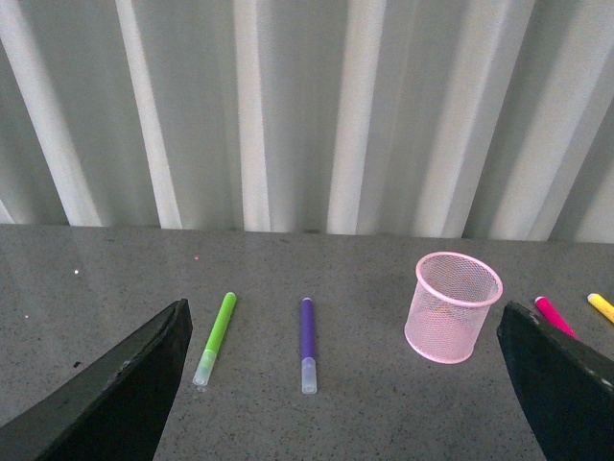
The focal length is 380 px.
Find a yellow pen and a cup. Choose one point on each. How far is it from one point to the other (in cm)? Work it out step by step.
Yellow pen: pixel (598, 302), depth: about 52.7 cm
Cup: pixel (457, 288), depth: about 46.3 cm
Gap in the image plane: about 22.4 cm
Depth gap = 52.7 - 46.3 = 6.4 cm
Total distance = sqrt(gap in the image plane^2 + depth gap^2) = sqrt(22.4^2 + 6.4^2) = 23.3 cm
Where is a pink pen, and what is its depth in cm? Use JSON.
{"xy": [544, 306], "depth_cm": 51.4}
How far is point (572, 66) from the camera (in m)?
0.517
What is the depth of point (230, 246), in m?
0.620
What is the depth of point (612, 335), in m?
0.484
